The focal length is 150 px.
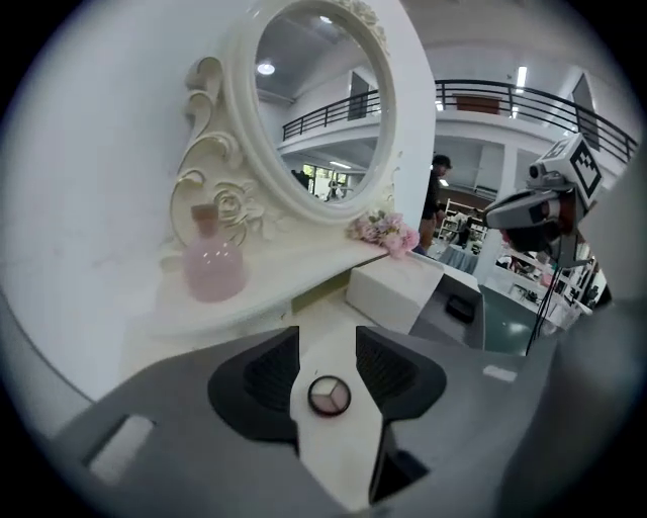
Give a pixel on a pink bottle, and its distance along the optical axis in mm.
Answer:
(212, 266), 143 mm

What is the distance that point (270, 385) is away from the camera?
64 millimetres

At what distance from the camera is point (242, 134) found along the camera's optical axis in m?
0.167

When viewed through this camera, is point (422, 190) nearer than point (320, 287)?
No

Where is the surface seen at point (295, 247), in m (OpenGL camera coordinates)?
(-0.066, 0.018, -0.318)

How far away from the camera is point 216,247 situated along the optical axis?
5.84 inches

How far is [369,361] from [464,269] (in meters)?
3.263

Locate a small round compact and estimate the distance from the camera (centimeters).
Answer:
[328,395], 13.7 centimeters

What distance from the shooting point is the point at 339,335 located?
0.236 m

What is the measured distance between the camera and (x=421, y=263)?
0.372 m

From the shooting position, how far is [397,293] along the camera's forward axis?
0.755 feet

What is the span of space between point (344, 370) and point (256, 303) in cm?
14.8

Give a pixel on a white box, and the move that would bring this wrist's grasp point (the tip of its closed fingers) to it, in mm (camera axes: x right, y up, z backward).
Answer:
(397, 291), offset (108, -6, -122)

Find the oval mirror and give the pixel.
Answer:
(318, 111)

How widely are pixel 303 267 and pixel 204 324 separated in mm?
164

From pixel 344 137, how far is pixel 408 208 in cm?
352.0

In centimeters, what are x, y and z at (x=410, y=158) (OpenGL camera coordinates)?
(37.6, 43.6, -56.5)

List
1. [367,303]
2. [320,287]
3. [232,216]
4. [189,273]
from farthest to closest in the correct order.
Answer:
[320,287], [367,303], [232,216], [189,273]

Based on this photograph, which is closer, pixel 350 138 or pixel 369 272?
pixel 369 272

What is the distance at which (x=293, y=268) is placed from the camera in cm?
24.5

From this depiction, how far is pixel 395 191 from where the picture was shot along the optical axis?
1.802 ft
